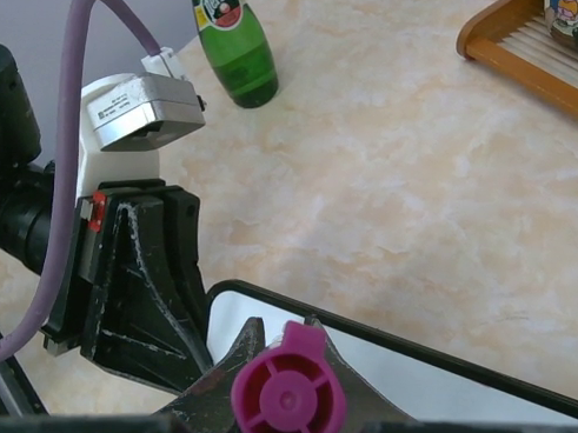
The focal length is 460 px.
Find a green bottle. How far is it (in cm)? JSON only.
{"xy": [233, 39], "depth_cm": 46.8}
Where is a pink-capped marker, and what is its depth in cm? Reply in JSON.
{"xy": [270, 418], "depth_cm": 7.3}
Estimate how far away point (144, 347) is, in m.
0.257
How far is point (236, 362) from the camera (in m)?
0.106
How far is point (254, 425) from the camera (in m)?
0.072
